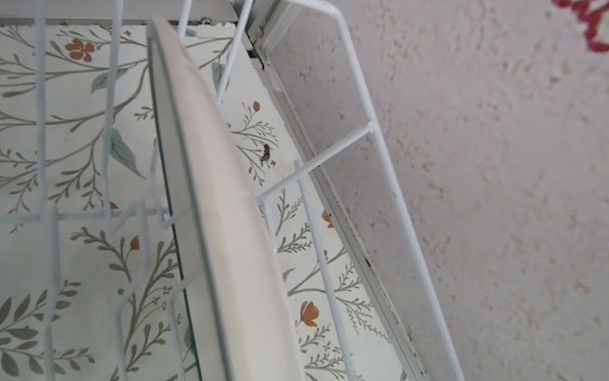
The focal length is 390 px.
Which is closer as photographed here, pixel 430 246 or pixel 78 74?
pixel 78 74

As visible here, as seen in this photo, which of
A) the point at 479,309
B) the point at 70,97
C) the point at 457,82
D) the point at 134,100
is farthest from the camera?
the point at 479,309

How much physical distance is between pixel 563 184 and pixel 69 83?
309 mm

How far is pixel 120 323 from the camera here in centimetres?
18.8

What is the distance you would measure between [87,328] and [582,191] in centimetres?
29.1

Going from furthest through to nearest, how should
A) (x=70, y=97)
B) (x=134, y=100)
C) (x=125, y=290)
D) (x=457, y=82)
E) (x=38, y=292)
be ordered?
(x=457, y=82) → (x=134, y=100) → (x=70, y=97) → (x=125, y=290) → (x=38, y=292)

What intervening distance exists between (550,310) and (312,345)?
0.556 feet

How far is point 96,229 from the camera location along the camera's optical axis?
0.657 feet

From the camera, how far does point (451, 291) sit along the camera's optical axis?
0.324 m

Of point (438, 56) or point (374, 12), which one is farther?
point (374, 12)

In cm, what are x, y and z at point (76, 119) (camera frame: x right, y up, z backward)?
(-13.2, 3.8, -22.0)

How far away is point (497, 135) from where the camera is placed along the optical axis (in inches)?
10.80

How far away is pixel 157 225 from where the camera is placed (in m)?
0.220

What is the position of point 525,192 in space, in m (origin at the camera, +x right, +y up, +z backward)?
(0.149, -0.002, -0.270)

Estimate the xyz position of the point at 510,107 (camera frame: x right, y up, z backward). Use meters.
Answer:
(0.135, 0.050, -0.265)

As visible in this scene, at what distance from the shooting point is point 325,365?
0.244 meters

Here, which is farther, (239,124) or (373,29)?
(373,29)

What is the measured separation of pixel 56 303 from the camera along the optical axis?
17.6 cm

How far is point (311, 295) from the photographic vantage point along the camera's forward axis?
0.261 metres

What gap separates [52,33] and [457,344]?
36.9 centimetres

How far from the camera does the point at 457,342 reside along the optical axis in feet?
1.084

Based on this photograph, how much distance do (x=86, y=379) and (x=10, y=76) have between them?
0.158 meters

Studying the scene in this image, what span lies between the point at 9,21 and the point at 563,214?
1.175 feet
